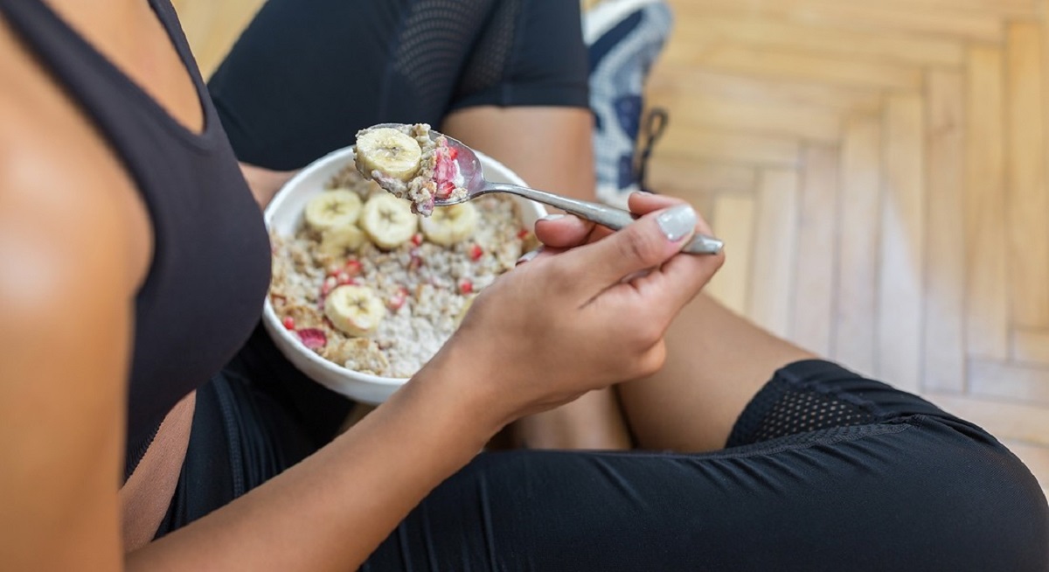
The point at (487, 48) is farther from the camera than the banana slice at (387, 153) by one hundred eighty millimetres.
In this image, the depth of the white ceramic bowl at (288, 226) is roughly seven hundred twenty-seven millimetres.
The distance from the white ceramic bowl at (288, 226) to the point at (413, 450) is two hundred ten millimetres.
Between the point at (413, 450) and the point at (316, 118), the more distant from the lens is the point at (316, 118).
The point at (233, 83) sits seven hundred thirty-four millimetres from the camera.
